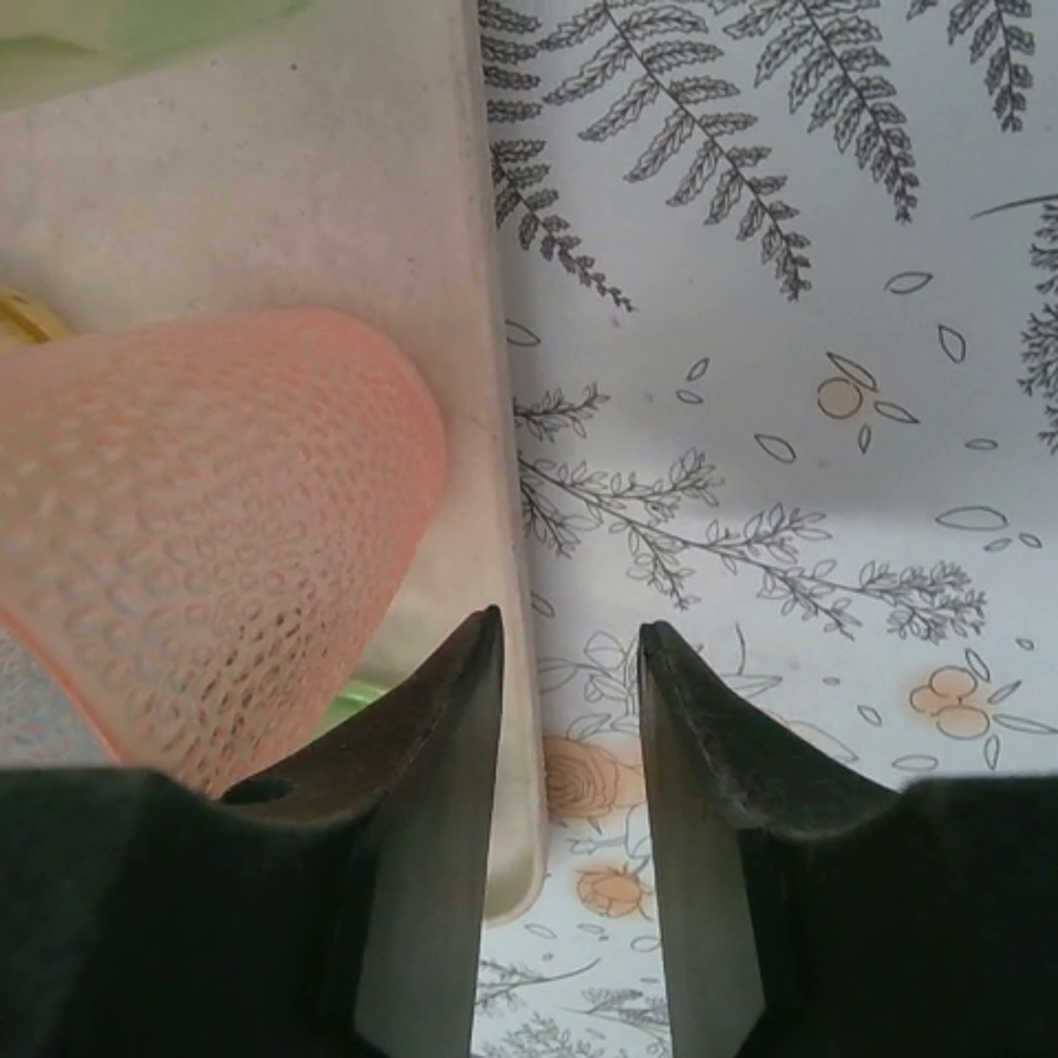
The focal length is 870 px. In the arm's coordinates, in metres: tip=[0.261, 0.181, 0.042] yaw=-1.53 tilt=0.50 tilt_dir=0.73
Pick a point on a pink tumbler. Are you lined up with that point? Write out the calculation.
Pink tumbler: at (157, 519)
Spot straight below the gripper: (622, 551)
Gap right in the picture: about -0.030 m
Gap up in the picture: about 0.042 m
Picture right, in the arm's axes = (cos(yaw), sin(yaw)) = (cos(-1.53), sin(-1.53)) = (0.041, -0.999)
Picture up, in the arm's axes = (-sin(yaw), cos(yaw)) = (0.999, 0.041)
Move = gap right * picture right + gap up * picture up = -0.030 * (0.041, -0.999) + 0.042 * (0.999, 0.041) = (0.041, 0.032) m
Goal = tip + move = (0.261, 0.181) + (0.041, 0.032) = (0.302, 0.213) m
Length of the move = sqrt(0.041^2 + 0.032^2) = 0.052 m
Lined up (within 0.02 m)? 0.052 >= 0.02, so no
